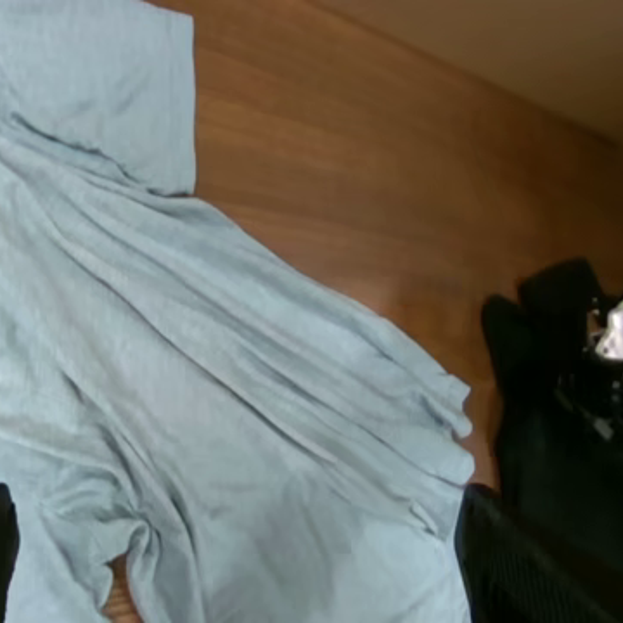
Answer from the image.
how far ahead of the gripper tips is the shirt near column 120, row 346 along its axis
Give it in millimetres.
271 millimetres

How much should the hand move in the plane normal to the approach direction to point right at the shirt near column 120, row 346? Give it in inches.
Left: 3 inches / down: 5 inches

